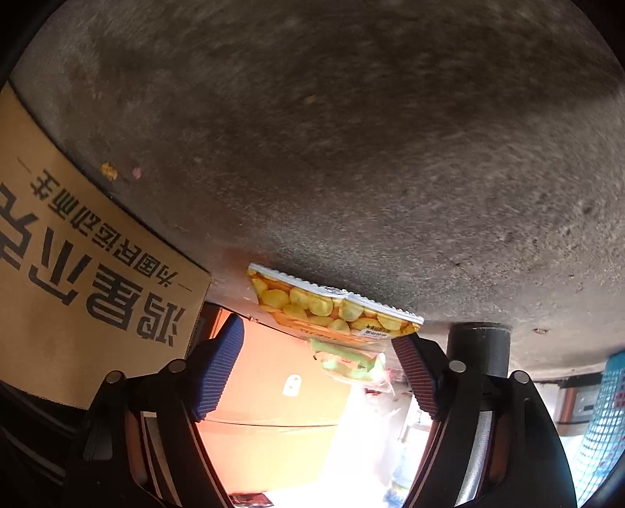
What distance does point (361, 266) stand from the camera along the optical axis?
94mm

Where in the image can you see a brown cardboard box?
(77, 273)

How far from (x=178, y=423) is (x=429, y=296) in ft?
0.360

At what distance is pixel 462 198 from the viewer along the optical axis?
0.149 feet

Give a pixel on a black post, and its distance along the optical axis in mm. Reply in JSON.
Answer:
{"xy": [477, 348], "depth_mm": 109}

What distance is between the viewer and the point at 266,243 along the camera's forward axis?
3.95 inches

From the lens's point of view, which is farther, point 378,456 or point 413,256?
point 378,456

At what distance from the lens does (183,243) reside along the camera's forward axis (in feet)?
0.453

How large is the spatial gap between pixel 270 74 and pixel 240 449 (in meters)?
0.650

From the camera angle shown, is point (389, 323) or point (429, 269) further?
point (389, 323)

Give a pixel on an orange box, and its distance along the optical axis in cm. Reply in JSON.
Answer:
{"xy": [274, 411], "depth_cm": 50.0}

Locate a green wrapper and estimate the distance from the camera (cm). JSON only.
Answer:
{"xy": [347, 362], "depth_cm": 42.3}

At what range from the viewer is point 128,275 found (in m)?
0.118

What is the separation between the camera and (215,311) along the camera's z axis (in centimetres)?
45.2

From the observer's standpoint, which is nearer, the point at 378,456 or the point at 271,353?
the point at 271,353

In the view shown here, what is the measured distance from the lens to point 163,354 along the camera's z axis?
0.143 metres

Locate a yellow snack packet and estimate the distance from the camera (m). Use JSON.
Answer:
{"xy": [331, 308], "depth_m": 0.107}

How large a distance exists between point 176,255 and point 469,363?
206mm

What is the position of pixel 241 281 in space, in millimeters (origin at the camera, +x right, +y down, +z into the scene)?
(-62, 19, 181)

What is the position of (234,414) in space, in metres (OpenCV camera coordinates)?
(-0.191, 0.350, 0.428)

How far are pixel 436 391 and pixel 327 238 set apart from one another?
0.227ft

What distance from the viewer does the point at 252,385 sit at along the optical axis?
47.1cm
